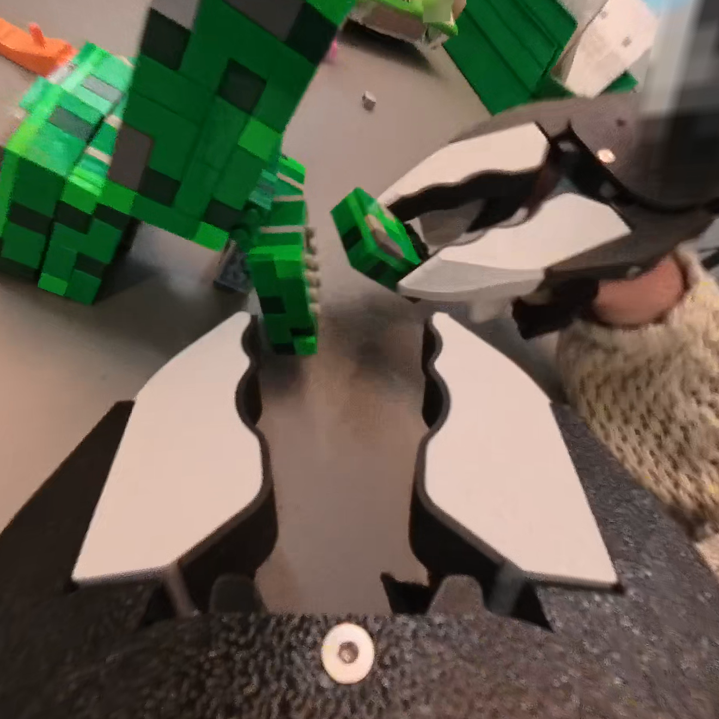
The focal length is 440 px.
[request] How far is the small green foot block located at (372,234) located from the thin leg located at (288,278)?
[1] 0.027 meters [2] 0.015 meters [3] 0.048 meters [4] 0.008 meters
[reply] 3
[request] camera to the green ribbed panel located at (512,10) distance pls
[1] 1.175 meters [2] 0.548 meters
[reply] 2
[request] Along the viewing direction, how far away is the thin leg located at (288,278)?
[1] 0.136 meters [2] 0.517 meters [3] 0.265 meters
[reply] 1
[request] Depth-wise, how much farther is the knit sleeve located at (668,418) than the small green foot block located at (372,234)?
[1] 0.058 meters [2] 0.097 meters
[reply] 2
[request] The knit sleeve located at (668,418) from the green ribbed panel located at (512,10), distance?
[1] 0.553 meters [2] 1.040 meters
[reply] 1
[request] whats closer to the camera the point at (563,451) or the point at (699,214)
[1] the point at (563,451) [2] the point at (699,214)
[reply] 1
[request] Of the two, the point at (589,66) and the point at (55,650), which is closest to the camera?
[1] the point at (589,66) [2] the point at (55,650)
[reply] 2
